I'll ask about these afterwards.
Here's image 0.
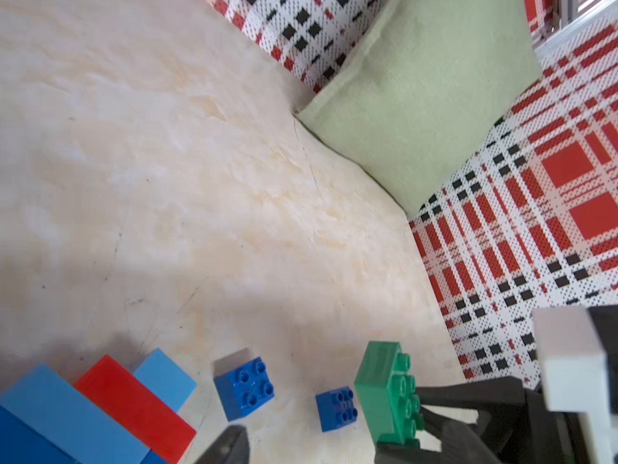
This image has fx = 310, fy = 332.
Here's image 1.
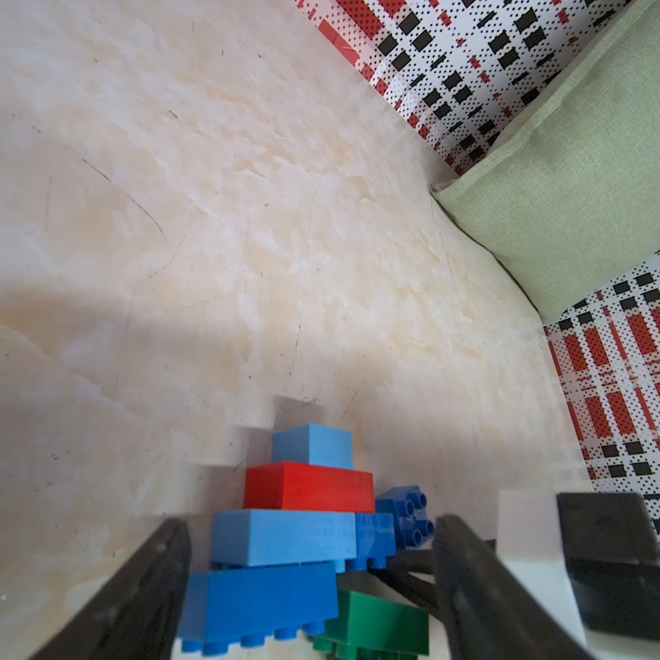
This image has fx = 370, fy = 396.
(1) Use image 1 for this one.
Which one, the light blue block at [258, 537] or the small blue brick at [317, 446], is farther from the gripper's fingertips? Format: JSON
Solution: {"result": "small blue brick"}
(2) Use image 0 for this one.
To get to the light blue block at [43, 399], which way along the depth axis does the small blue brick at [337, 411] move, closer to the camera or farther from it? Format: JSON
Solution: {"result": "closer"}
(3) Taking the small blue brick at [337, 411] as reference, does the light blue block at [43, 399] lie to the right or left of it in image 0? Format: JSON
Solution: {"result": "left"}
